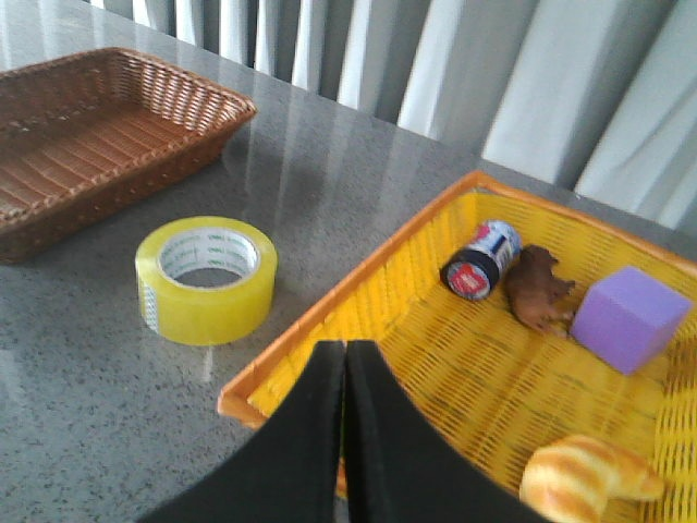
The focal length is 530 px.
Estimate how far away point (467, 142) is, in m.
0.787
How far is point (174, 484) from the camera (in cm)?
34.6
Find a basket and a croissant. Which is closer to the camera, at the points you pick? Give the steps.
Basket: at (105, 125), depth ≈ 65.1 cm
Croissant: at (572, 476), depth ≈ 33.7 cm
Comparison: 33.7 < 65.1
Closer: croissant
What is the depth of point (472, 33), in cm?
70.2
